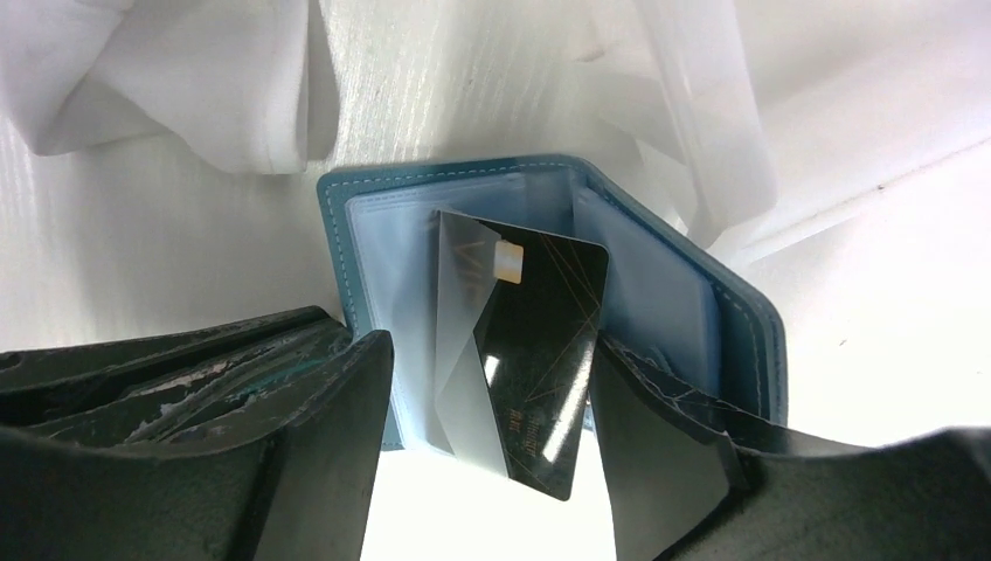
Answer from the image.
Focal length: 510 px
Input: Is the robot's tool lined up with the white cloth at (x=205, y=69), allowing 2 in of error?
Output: nope
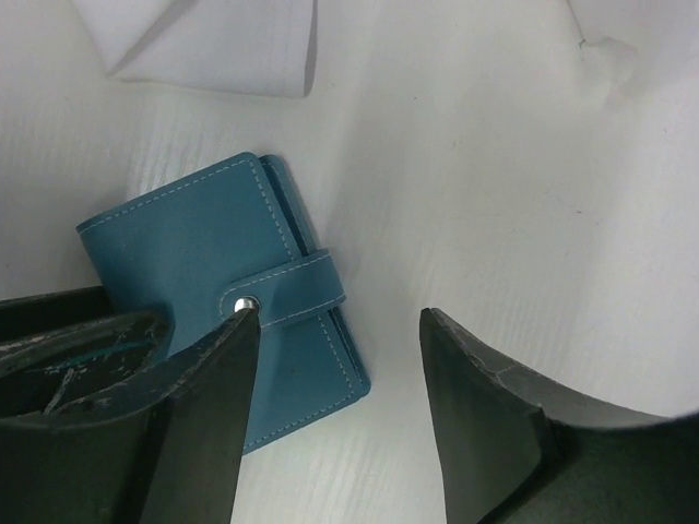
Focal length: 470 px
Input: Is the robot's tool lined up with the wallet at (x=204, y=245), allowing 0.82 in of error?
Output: nope
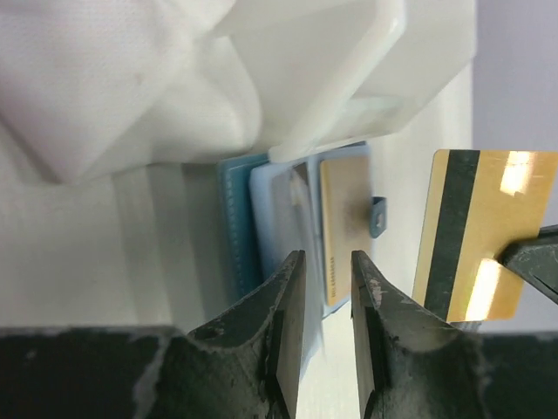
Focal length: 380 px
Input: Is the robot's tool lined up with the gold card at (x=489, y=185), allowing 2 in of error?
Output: nope
